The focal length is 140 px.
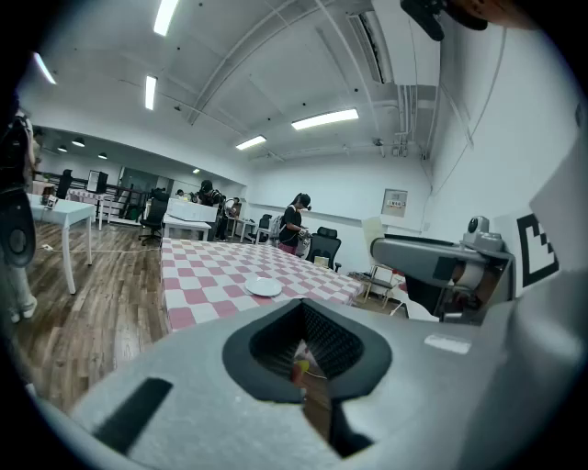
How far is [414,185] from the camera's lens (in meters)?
2.20

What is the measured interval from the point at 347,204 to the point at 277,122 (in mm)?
2595

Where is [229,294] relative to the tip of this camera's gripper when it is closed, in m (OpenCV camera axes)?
(-0.241, 0.156, 0.320)

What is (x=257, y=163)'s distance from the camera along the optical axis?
16.643 ft

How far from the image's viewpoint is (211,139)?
3.55m

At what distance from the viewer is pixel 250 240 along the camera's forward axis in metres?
4.57

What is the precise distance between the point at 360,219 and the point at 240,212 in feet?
14.56

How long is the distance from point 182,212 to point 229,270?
1.55 metres

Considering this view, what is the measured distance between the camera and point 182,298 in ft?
1.03

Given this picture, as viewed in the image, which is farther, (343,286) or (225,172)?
(225,172)

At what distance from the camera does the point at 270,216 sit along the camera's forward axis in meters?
3.96

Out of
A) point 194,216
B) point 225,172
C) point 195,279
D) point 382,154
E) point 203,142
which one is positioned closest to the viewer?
point 195,279

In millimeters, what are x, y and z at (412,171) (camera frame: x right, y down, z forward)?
(2359, -1282, 2226)

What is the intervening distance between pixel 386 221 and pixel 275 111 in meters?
3.37

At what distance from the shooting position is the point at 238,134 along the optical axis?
11.612 feet

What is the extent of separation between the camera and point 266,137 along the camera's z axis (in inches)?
134.02

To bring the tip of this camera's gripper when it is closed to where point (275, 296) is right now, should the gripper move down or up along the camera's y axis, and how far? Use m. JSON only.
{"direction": "down", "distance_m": 0.187}

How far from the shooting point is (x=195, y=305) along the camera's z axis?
0.32m

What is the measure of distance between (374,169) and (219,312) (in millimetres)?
3495

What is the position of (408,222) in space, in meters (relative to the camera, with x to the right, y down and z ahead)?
(2.136, -0.210, 2.246)

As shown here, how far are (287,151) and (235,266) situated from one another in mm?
4194

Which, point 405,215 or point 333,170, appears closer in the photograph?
point 405,215

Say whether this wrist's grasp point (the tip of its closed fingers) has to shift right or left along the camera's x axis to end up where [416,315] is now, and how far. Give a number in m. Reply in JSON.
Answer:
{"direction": "right", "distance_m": 1.796}

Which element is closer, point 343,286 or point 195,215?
point 343,286

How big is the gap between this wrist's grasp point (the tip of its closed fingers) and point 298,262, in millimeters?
967

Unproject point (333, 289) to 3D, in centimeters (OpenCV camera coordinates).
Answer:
(19.5, 29.5, 68.7)

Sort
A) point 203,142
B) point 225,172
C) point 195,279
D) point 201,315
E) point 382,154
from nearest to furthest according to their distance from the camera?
point 201,315 < point 195,279 < point 382,154 < point 203,142 < point 225,172
